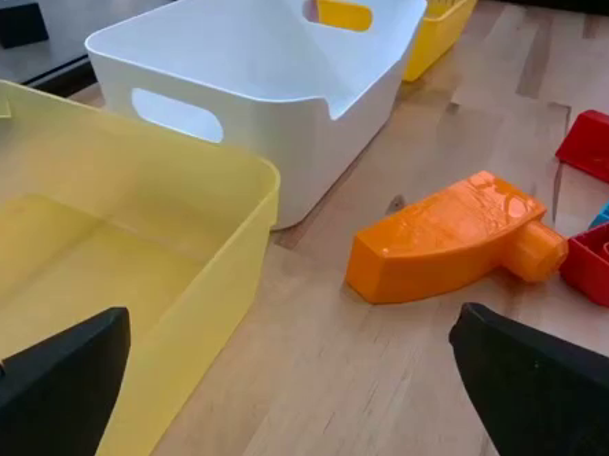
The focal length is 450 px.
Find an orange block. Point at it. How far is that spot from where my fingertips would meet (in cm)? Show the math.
Where the fingertips would meet: at (292, 323), depth ≈ 11.0 cm
Orange block: at (447, 241), depth ≈ 19.9 cm
Ahead = object depth - fingertip depth = 19.9 - 11.0 = 8.9 cm
Right of the fingertips ≈ 7.8 cm
Down from the fingertips ≈ -2.1 cm
Distance = √(ahead² + right² + down²) = √(8.9² + 7.8² + (-2.1)²) = 12.0 cm
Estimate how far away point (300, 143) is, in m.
0.209
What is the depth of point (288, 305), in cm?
20.7
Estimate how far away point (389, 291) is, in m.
0.202
